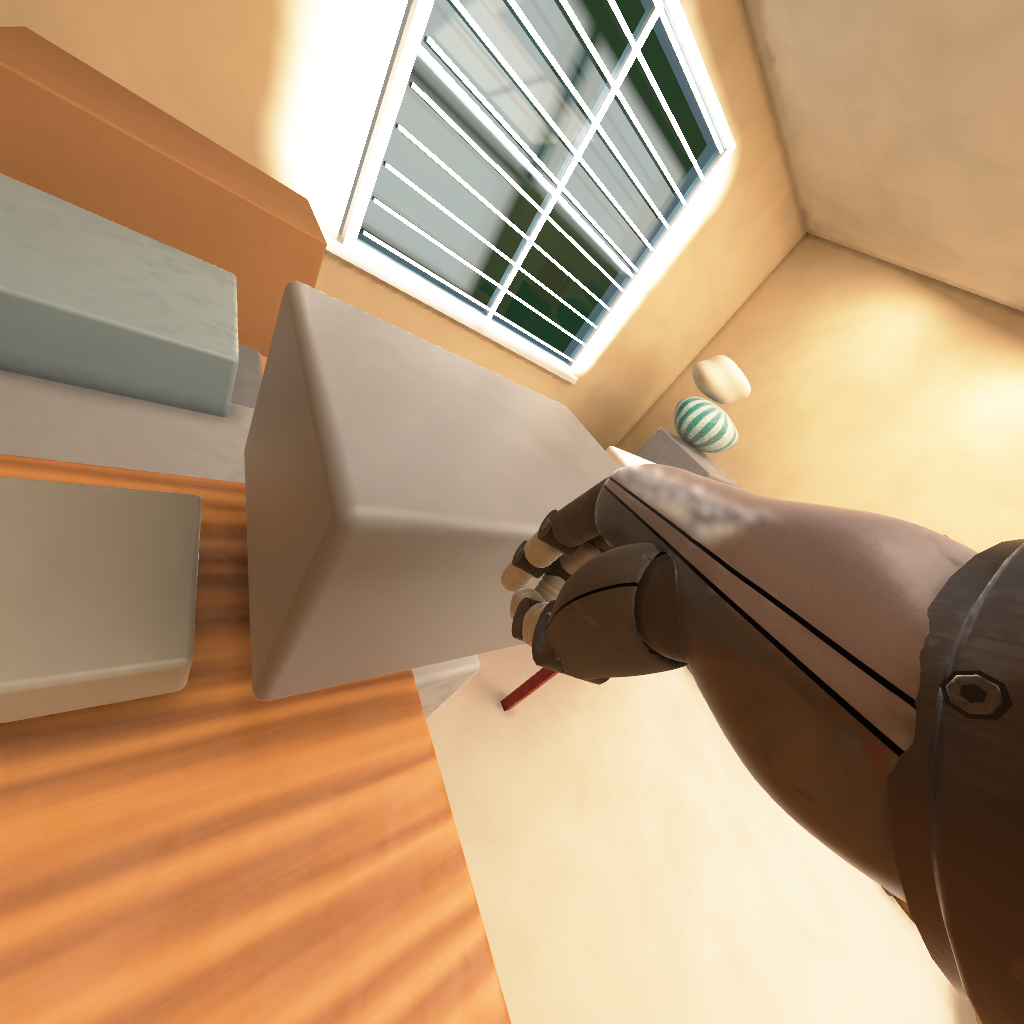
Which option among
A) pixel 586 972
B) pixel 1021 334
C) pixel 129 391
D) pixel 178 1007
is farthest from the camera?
pixel 1021 334

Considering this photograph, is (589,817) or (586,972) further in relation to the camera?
(589,817)

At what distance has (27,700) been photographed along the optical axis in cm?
22.7

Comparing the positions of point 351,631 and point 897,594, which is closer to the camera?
point 897,594

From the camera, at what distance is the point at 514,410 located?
39.5 centimetres

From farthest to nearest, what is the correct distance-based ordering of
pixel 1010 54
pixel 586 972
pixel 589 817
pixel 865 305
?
1. pixel 865 305
2. pixel 1010 54
3. pixel 589 817
4. pixel 586 972

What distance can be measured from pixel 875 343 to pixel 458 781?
12.890 ft

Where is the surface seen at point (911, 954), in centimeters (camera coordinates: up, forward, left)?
(-199.4, 164.7, -180.0)

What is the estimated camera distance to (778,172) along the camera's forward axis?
8.562ft

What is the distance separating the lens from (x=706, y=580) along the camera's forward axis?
60mm

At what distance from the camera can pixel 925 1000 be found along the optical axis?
1.510m

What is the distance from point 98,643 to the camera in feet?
0.818

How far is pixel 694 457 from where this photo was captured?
2.645m

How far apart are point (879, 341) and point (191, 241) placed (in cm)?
407.9

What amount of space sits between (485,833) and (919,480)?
3.441 m

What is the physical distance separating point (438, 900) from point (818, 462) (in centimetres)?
370.3

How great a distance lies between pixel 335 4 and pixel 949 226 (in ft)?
10.799

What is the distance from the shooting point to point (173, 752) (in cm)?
28.9

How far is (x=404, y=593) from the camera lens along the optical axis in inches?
8.92

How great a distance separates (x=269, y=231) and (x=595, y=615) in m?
1.576

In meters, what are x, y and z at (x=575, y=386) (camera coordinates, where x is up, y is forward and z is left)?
(1.138, 3.314, -0.576)

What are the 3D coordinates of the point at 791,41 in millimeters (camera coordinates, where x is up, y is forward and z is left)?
(2367, 1839, -1406)
